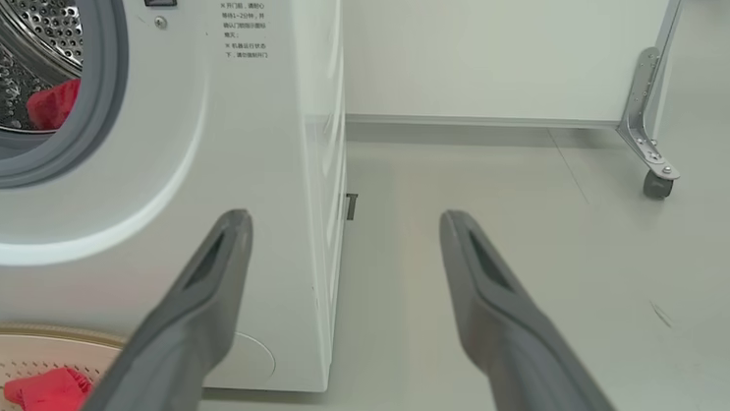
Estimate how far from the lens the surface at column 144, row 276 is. 43.9 centimetres
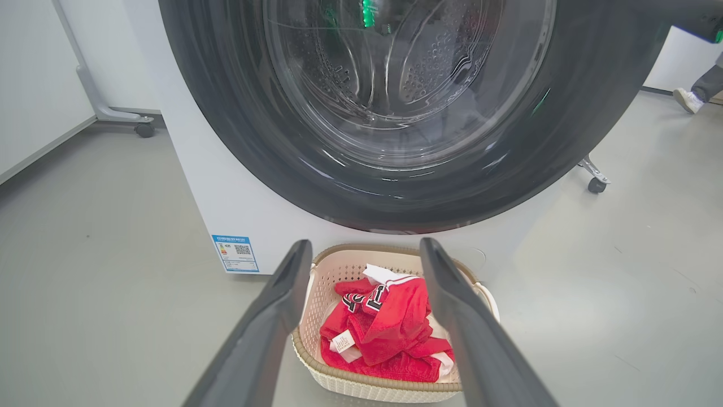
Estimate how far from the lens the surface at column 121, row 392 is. 34.8 centimetres
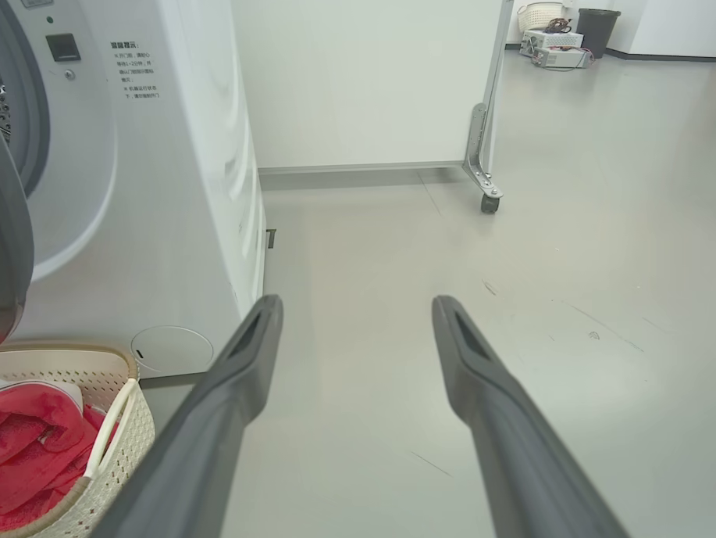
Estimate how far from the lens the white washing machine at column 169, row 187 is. 39.3 centimetres
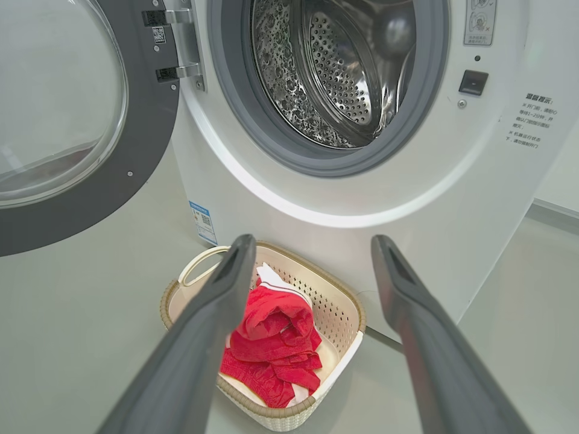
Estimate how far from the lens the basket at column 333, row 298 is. 49.3 centimetres
